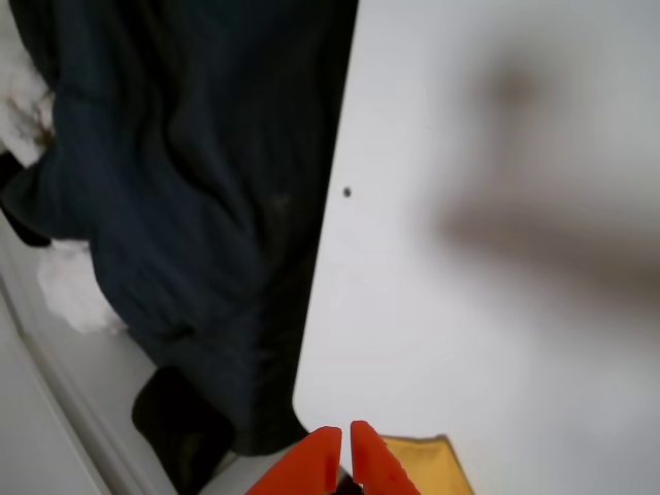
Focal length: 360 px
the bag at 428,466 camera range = 300mm
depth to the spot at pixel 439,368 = 271mm
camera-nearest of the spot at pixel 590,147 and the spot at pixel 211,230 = the spot at pixel 590,147
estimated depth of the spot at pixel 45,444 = 1067mm
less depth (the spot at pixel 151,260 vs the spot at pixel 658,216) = the spot at pixel 658,216
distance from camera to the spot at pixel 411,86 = 231mm
